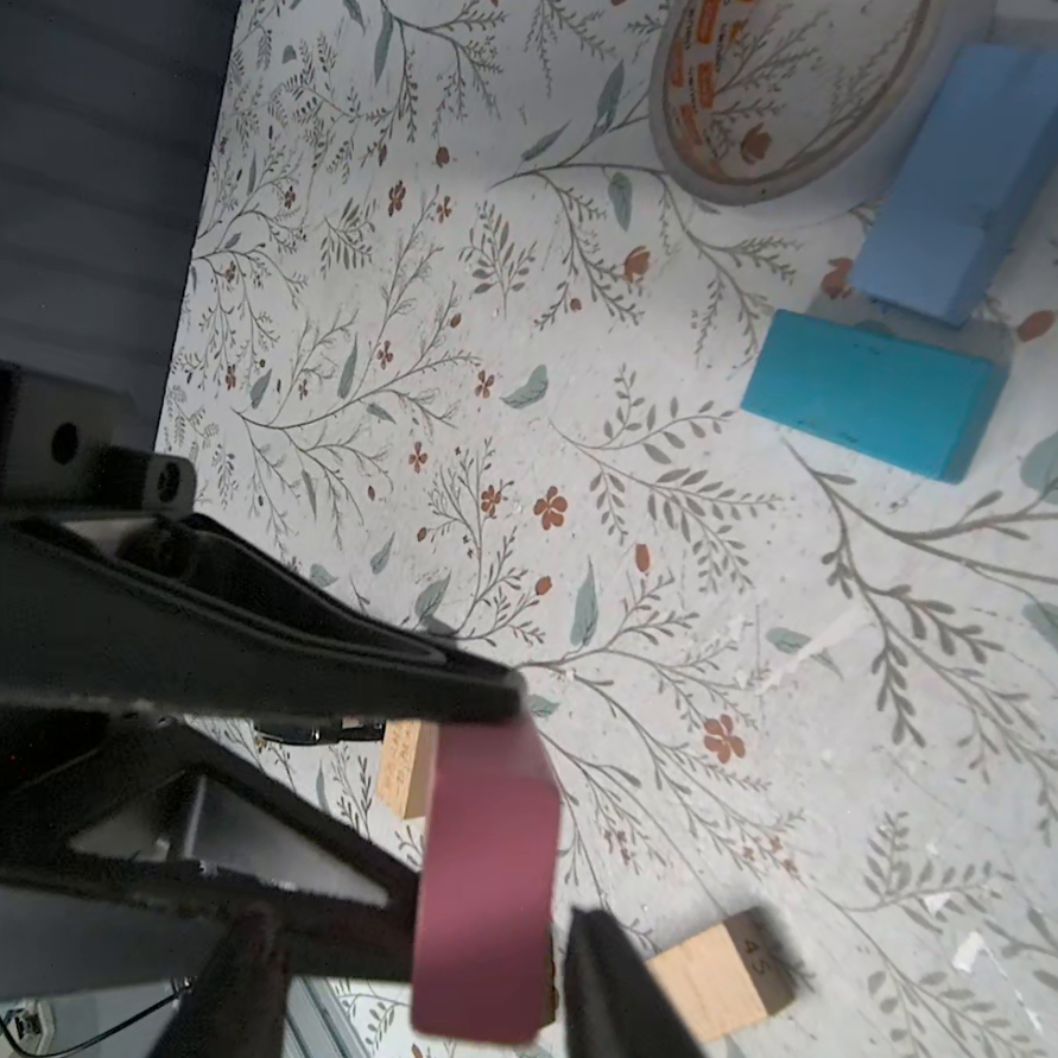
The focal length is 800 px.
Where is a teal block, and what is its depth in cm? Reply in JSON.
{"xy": [880, 394], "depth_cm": 21.4}
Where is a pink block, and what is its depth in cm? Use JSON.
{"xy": [468, 948], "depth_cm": 8.9}
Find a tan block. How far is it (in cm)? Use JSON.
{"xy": [721, 977], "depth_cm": 23.7}
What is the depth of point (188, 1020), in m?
0.075
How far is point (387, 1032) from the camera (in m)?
0.380
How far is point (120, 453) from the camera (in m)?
0.125
